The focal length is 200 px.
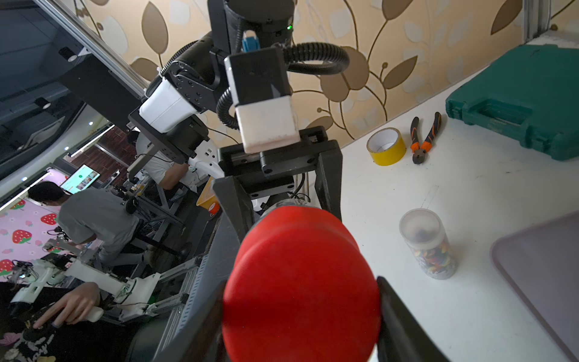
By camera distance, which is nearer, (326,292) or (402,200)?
(326,292)

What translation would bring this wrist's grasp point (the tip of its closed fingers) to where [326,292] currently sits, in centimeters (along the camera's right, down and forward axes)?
(1.1, -1.1, -2.1)

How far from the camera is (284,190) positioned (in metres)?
0.209

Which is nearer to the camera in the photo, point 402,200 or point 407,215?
point 407,215

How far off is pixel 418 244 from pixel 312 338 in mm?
265

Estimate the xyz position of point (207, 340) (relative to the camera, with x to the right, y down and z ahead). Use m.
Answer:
(-0.031, 0.054, 0.072)

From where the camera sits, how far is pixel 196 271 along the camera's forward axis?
82.9 cm

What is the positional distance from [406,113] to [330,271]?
0.674 meters

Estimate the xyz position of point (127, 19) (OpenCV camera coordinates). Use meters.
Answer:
(-0.477, -0.419, 0.577)

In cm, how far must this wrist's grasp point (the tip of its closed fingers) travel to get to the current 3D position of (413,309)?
34.2

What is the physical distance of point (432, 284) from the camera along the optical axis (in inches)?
13.25

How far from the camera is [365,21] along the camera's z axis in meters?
0.556

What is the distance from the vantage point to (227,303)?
0.074m

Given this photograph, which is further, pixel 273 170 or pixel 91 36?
pixel 91 36

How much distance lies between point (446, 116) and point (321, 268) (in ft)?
2.021

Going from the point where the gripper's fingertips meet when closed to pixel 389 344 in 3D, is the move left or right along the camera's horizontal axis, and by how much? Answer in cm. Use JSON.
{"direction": "right", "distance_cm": 3.5}

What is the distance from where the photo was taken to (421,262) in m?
0.320

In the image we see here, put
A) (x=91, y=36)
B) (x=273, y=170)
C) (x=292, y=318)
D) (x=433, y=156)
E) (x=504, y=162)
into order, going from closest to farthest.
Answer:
(x=292, y=318) → (x=273, y=170) → (x=504, y=162) → (x=433, y=156) → (x=91, y=36)

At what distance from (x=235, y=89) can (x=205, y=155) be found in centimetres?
40.4

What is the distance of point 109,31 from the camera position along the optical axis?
1.958ft

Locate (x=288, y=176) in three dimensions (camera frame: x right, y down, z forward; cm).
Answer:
(-0.6, -0.1, 20.1)

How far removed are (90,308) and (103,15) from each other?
975 mm

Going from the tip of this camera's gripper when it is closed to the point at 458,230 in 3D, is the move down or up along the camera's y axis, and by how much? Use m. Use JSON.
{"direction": "down", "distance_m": 0.037}

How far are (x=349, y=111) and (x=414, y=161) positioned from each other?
0.301m

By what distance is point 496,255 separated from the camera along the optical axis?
1.012 ft

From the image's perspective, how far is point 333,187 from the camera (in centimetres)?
16.8

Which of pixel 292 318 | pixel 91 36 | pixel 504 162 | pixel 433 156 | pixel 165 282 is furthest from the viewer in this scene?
pixel 165 282
